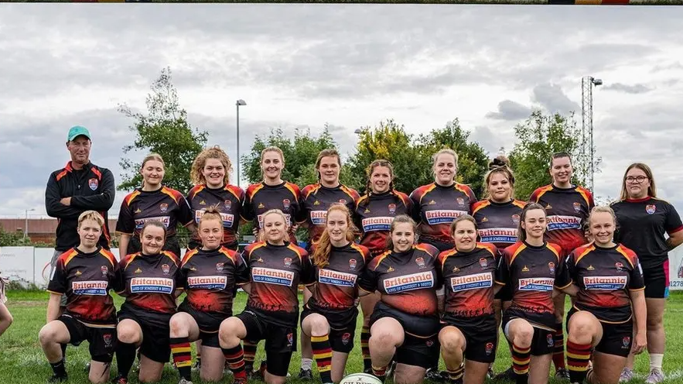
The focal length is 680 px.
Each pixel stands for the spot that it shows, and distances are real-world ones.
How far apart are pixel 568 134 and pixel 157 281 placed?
2065 centimetres

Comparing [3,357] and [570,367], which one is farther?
[3,357]

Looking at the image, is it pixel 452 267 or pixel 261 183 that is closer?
pixel 452 267

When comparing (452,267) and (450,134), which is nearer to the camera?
(452,267)

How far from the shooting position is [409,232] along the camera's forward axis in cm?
551

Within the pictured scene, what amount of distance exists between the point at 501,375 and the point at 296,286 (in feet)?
6.63

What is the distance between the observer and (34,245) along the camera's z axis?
76.5ft

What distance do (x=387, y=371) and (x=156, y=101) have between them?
18341mm

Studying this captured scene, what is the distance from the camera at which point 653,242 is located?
579cm

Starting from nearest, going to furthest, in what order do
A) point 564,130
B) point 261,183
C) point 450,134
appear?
point 261,183 < point 564,130 < point 450,134

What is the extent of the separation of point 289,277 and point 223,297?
591 mm

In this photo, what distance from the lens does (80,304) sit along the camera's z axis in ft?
19.1

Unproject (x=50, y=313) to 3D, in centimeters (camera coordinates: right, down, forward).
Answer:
(-244, 102, 571)

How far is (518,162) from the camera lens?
2570cm

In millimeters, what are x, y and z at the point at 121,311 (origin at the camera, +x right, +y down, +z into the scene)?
(-1874, 1017, 5789)

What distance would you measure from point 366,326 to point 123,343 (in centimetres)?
205

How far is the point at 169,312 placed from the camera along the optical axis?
18.8 ft

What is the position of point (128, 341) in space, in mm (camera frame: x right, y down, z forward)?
(-1724, 1207, 5514)

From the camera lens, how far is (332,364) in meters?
5.62

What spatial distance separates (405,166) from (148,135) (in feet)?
36.5

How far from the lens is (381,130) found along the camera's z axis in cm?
3247

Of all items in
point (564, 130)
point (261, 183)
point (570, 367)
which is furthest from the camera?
point (564, 130)

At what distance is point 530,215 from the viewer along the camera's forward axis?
5356 mm
